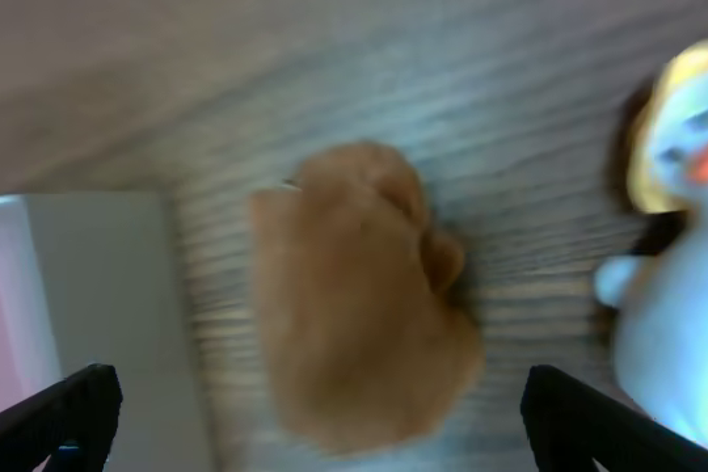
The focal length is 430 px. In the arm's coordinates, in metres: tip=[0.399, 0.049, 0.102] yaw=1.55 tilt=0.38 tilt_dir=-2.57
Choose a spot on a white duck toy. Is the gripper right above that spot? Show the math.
White duck toy: at (686, 249)
Going straight down, the gripper lands at: (337, 342)
Offset right in the image: about 0.104 m
Offset up in the image: about 0.026 m
Image right, in the arm's axes = (cos(yaw), sin(yaw)) = (cos(1.55), sin(1.55)) = (0.021, 1.000)
Image up, in the arm's axes = (-sin(yaw), cos(yaw)) = (-1.000, 0.021)
Move = offset right * image right + offset up * image up = 0.104 * (0.021, 1.000) + 0.026 * (-1.000, 0.021) = (-0.024, 0.105) m
Target = tip + move = (0.399, 0.049) + (-0.024, 0.105) = (0.375, 0.154) m
Length of the move = sqrt((-0.024)^2 + 0.105^2) = 0.108 m
Lined up (within 0.02 m)? 0.108 >= 0.02, so no
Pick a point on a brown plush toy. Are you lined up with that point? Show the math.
Brown plush toy: at (358, 308)
Going straight down, the gripper lands at: (337, 342)
Offset right in the image: about 0.006 m
Offset up in the image: about 0.009 m
Image right, in the arm's axes = (cos(yaw), sin(yaw)) = (cos(1.55), sin(1.55)) = (0.021, 1.000)
Image up, in the arm's axes = (-sin(yaw), cos(yaw)) = (-1.000, 0.021)
Move = offset right * image right + offset up * image up = 0.006 * (0.021, 1.000) + 0.009 * (-1.000, 0.021) = (-0.009, 0.006) m
Target = tip + move = (0.399, 0.049) + (-0.009, 0.006) = (0.390, 0.055) m
Length of the move = sqrt((-0.009)^2 + 0.006^2) = 0.011 m
Lined up (within 0.02 m)? 0.011 < 0.02, so yes
